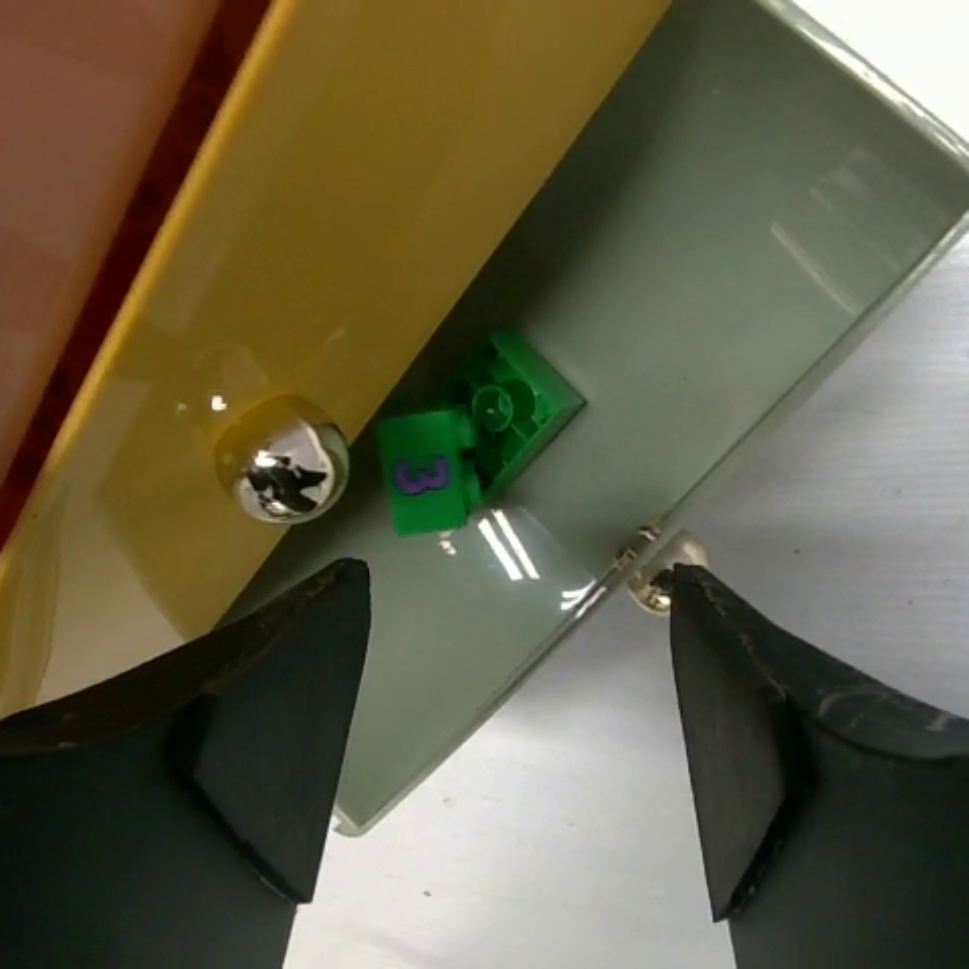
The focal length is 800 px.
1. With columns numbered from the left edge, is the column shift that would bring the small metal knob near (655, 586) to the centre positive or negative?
negative
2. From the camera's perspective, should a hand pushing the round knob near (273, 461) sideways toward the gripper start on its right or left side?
left
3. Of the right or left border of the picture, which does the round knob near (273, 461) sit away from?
right
